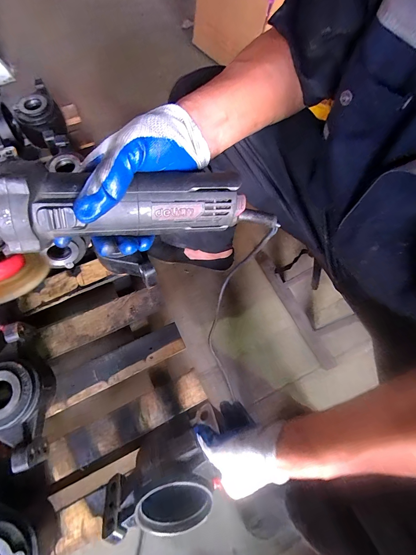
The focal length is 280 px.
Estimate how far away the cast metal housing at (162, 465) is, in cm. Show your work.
Endpoints: (209, 404), (104, 541)
Physical span ≈ 26.2 cm
Span in the image = √((209 − 104)² + (541 − 404)²) = 173 px
Distance = focal length × physical span ÷ span in the image = 280 × 26.2 ÷ 173 = 42.4 cm
